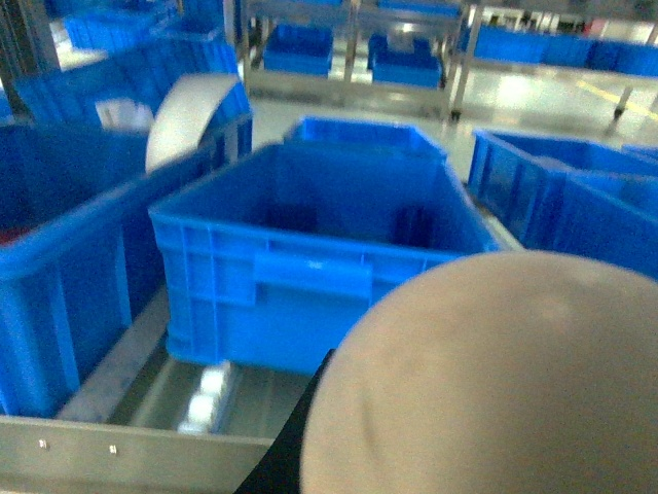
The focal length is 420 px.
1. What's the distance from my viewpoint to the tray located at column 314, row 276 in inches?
14.2 in
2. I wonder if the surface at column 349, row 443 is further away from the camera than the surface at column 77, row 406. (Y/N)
N
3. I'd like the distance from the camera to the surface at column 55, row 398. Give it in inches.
14.1 in
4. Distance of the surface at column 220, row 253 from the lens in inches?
14.8 in
